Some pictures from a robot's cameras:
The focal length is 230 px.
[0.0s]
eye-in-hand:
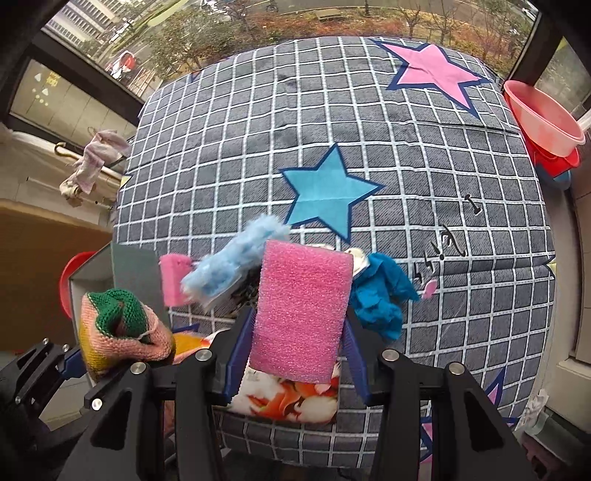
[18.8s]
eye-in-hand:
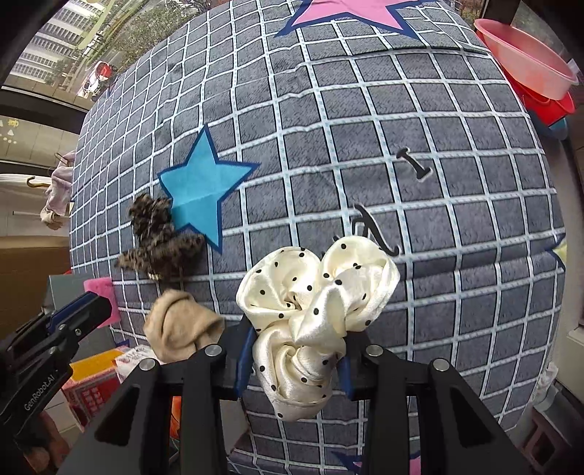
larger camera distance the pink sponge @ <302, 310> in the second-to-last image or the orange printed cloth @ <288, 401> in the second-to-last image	The orange printed cloth.
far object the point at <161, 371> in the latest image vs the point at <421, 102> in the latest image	The point at <421, 102> in the latest image.
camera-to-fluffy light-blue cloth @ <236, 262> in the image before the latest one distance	23.0 centimetres.
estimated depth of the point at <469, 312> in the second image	13.8 centimetres.
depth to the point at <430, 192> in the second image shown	14.7 centimetres.
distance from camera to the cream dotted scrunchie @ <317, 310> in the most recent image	8.6 centimetres.
